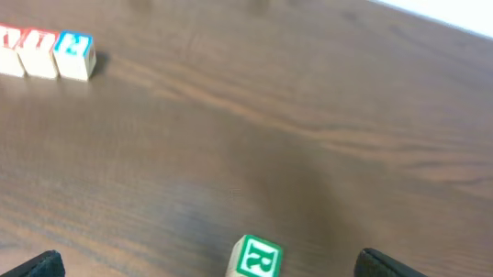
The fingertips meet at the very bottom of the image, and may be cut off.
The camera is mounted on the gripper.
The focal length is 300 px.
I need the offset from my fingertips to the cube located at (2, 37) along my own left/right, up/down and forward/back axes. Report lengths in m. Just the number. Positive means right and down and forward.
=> (-0.19, -0.06, 0.22)
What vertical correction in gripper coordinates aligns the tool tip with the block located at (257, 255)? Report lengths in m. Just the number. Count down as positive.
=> 0.08
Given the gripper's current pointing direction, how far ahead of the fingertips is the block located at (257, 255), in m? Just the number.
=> 0.09
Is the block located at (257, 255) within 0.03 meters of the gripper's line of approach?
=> No.
